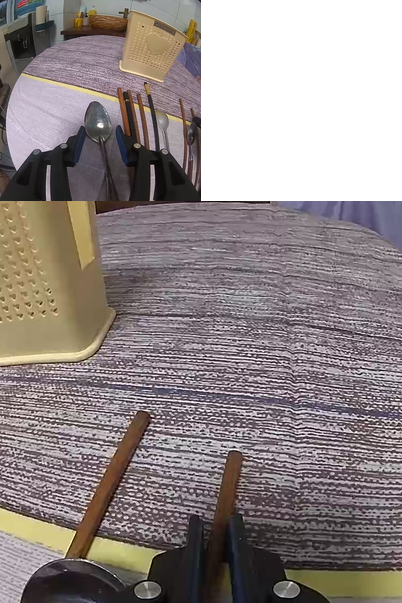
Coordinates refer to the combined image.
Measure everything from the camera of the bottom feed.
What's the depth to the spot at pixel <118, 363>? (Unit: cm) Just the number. 20.0
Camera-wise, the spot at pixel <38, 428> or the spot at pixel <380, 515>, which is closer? spot at pixel <380, 515>
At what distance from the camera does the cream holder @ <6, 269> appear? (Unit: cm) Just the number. 15.9
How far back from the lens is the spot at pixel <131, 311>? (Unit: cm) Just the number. 24.4
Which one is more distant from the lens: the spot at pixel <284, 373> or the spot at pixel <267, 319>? spot at pixel <267, 319>
